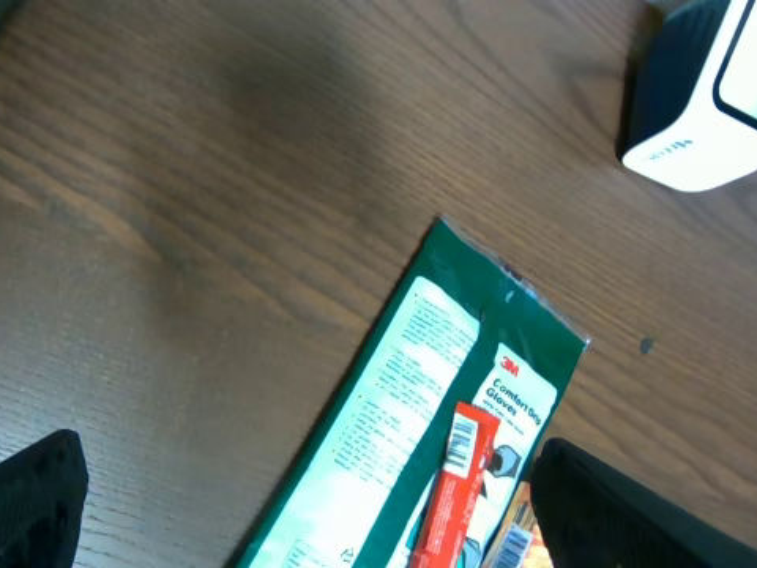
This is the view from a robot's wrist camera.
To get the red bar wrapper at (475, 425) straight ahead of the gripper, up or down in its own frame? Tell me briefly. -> Move the gripper down.
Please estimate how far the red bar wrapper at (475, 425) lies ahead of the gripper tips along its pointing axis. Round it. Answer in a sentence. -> Along the tool axis, the red bar wrapper sits beyond the tool tip by 16 centimetres.
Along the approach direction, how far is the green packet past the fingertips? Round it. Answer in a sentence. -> Measured along the approach axis, the fingertips are short of the green packet by 19 centimetres.
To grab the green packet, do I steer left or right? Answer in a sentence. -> Relative to the gripper, the green packet is on the right.
